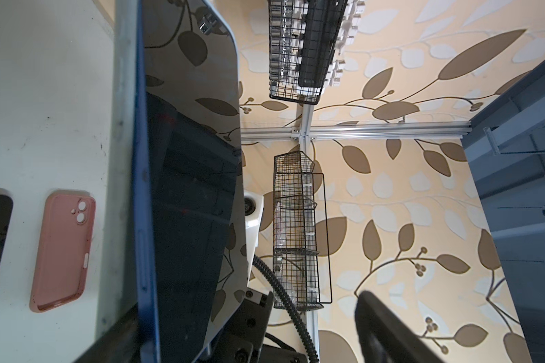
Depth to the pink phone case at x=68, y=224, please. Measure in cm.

34.9 cm

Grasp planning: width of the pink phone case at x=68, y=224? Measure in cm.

7.5 cm

